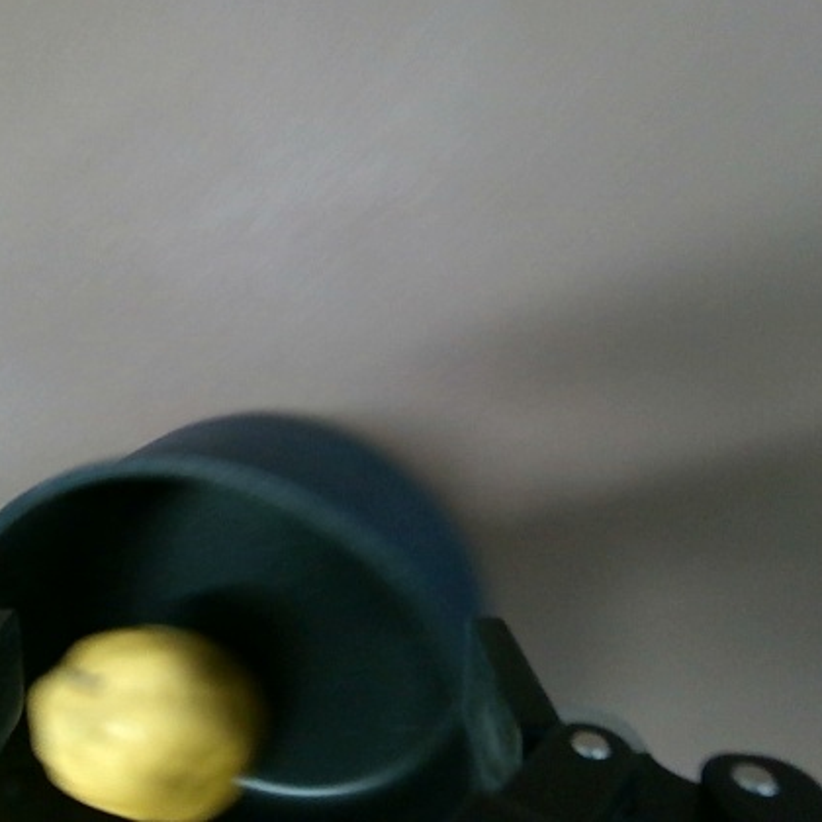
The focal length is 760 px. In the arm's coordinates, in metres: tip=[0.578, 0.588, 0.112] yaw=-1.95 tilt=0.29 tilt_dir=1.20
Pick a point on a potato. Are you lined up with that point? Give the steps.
Potato: pixel (141, 723)
Where the gripper would land: (353, 489)
Error right in the picture ≈ -0.045 m
Error up in the picture ≈ -0.051 m
Picture right, in the arm's axes = (cos(yaw), sin(yaw)) = (cos(-1.95), sin(-1.95)) = (-0.370, -0.929)
Picture up, in the arm's axes = (-sin(yaw), cos(yaw)) = (0.929, -0.370)
Move = error right × picture right + error up × picture up = -0.045 × (-0.370, -0.929) + (-0.051) × (0.929, -0.370) = (-0.031, 0.061) m
Goal = tip + move = (0.578, 0.588) + (-0.031, 0.061) = (0.547, 0.649) m
Length of the move = √((-0.031)² + 0.061²) = 0.068 m
Lined up (within 0.02 m)? 0.068 ≥ 0.02, so no
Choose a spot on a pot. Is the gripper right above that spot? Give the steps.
Pot: pixel (411, 568)
Where the gripper would land: (353, 489)
Error right in the picture ≈ 0.028 m
Error up in the picture ≈ -0.005 m
Picture right, in the arm's axes = (cos(yaw), sin(yaw)) = (cos(-1.95), sin(-1.95)) = (-0.370, -0.929)
Picture up, in the arm's axes = (-sin(yaw), cos(yaw)) = (0.929, -0.370)
Move = error right × picture right + error up × picture up = 0.028 × (-0.370, -0.929) + (-0.005) × (0.929, -0.370) = (-0.015, -0.024) m
Goal = tip + move = (0.578, 0.588) + (-0.015, -0.024) = (0.563, 0.564) m
Length of the move = √((-0.015)² + (-0.024)²) = 0.028 m
Lined up (within 0.02 m)? 0.028 ≥ 0.02, so no
